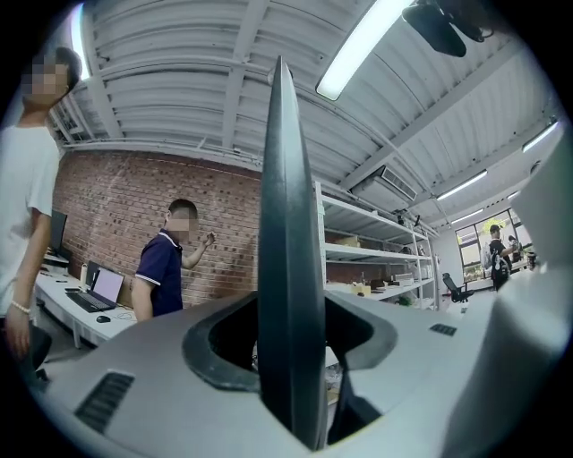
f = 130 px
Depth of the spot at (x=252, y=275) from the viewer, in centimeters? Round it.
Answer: Estimated at 131 centimeters.
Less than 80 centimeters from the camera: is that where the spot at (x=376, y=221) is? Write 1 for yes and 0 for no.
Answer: 0
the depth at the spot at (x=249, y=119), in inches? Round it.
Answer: Its depth is about 54 inches.
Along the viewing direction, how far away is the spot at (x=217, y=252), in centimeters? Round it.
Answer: Around 126 centimeters.
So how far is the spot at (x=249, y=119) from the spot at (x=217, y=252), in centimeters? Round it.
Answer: ~160 centimeters
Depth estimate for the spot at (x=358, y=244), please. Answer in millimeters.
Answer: Close to 1313 millimeters.
